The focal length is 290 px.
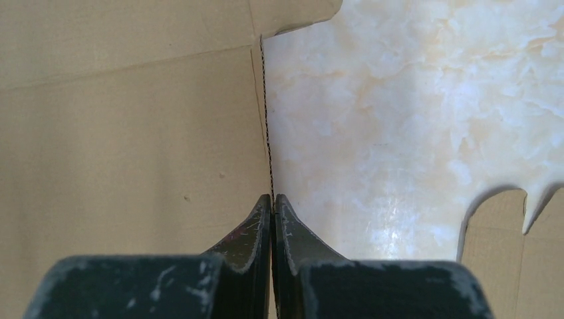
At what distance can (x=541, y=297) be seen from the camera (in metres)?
0.243

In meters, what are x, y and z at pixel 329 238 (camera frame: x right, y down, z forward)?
(0.044, 0.073, 0.269)

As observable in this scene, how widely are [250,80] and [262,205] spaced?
167 millimetres

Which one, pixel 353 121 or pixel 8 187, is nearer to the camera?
pixel 353 121

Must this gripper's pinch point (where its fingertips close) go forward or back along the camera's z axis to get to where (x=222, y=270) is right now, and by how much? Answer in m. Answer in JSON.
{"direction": "back", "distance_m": 0.113}

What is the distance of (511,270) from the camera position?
246 millimetres

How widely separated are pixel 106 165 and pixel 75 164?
3.3 cm

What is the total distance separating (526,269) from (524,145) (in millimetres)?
107

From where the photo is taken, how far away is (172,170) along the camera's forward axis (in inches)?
10.81

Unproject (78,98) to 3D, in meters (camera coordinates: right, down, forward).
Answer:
(-0.196, -0.061, 0.275)

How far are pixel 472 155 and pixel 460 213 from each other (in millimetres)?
53

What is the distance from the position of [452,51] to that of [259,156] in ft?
0.654

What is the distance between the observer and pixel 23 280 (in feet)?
0.991

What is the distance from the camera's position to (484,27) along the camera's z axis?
25.4 centimetres

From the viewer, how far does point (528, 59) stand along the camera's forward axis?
249mm

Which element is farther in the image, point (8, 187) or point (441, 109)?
point (8, 187)

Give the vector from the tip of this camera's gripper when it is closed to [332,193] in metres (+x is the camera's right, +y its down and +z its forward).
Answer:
(0.051, 0.010, 0.121)

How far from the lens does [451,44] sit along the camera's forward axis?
0.258 m

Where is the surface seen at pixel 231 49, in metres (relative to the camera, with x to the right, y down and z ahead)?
(-0.046, -0.102, 0.260)

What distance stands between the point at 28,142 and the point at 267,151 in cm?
24.1

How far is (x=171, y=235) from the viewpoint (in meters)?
0.281

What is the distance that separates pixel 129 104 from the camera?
271mm

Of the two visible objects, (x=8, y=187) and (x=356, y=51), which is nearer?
(x=356, y=51)

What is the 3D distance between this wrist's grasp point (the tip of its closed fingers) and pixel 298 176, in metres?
0.127

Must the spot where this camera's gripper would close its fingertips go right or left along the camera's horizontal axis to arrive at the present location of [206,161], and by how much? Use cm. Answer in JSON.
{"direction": "left", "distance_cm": 6.7}
